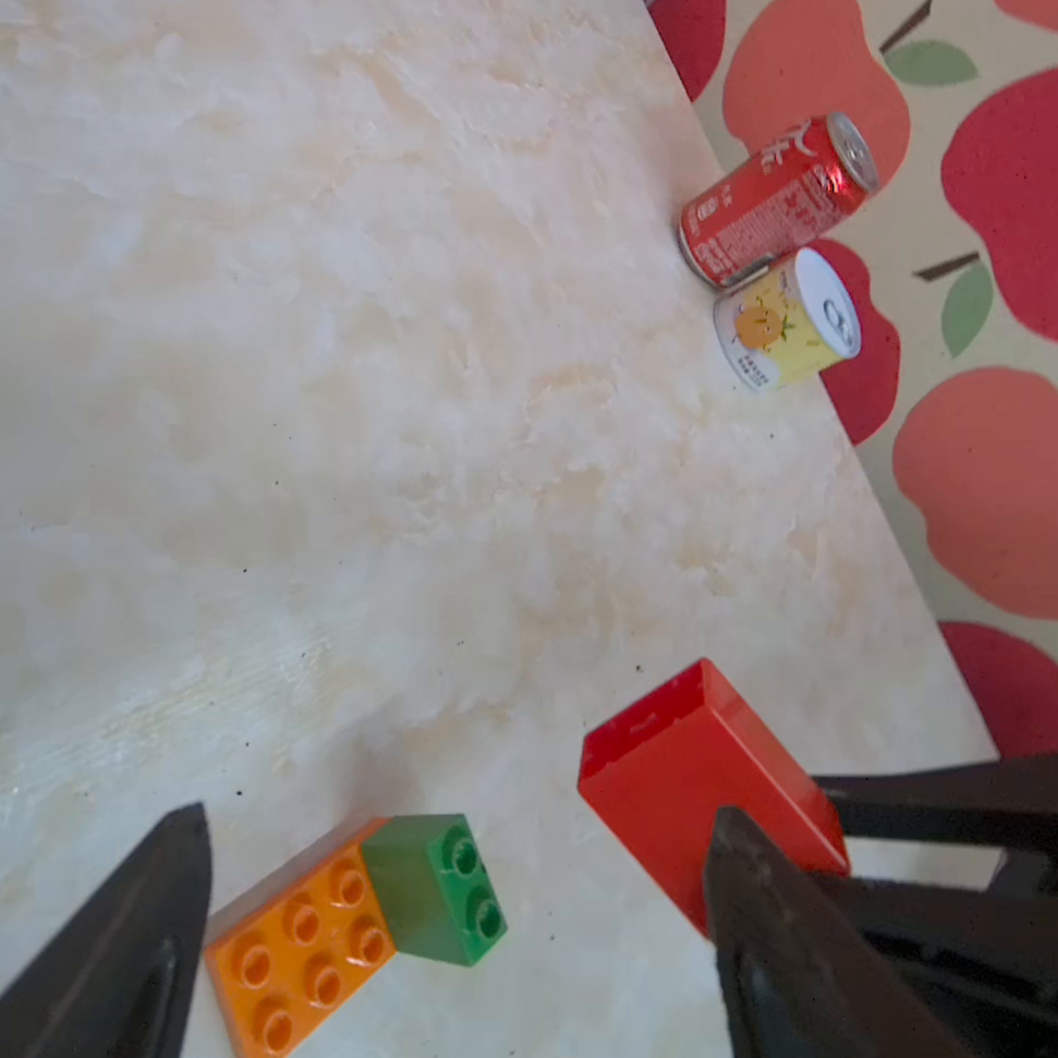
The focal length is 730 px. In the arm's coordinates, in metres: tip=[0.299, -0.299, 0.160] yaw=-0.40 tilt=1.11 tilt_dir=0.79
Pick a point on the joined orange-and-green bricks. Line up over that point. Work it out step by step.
Joined orange-and-green bricks: at (331, 928)
Going straight down, the gripper lands at: (132, 852)
Error right in the image ≈ 0.057 m
Error up in the image ≈ -0.018 m
Image right, in the arm's axes = (cos(yaw), sin(yaw)) = (cos(-0.40), sin(-0.40)) = (0.921, -0.389)
Image up, in the arm's axes = (-sin(yaw), cos(yaw)) = (0.389, 0.921)
Move = error right * image right + error up * image up = 0.057 * (0.921, -0.389) + (-0.018) * (0.389, 0.921) = (0.045, -0.039) m
Goal = tip + move = (0.299, -0.299) + (0.045, -0.039) = (0.344, -0.338) m
Length of the move = sqrt(0.045^2 + (-0.039)^2) = 0.060 m
Lined up before moving (within 0.02 m)? 0.060 >= 0.02, so no
